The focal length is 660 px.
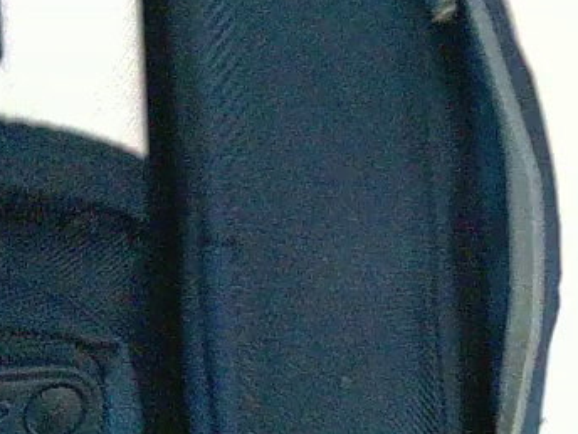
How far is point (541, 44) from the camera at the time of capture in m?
0.406

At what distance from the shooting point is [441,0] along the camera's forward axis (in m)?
0.211

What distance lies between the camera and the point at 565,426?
1.523 ft

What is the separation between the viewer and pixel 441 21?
0.214 metres

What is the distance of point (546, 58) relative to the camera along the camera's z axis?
41.2cm
